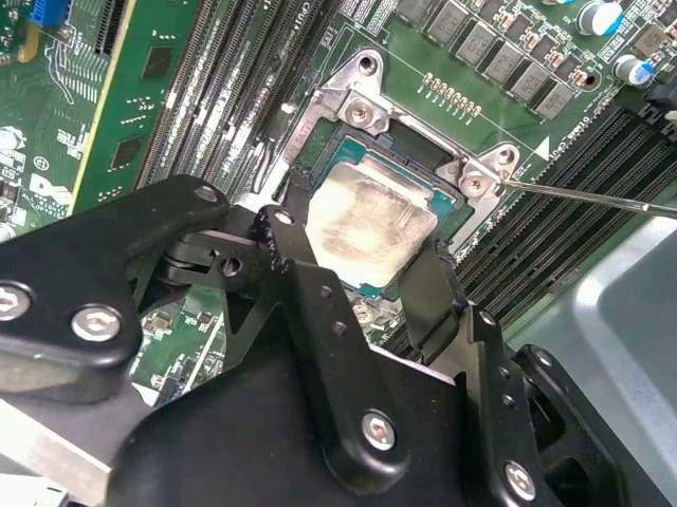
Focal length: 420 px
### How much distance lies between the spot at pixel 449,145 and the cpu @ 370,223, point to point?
0.037 meters

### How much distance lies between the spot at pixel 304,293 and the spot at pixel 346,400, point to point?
0.026 meters

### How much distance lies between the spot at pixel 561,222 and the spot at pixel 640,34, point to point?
0.063 meters

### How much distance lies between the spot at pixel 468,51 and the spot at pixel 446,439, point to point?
0.104 meters

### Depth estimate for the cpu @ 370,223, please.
0.148 meters

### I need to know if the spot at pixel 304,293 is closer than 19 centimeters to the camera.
yep

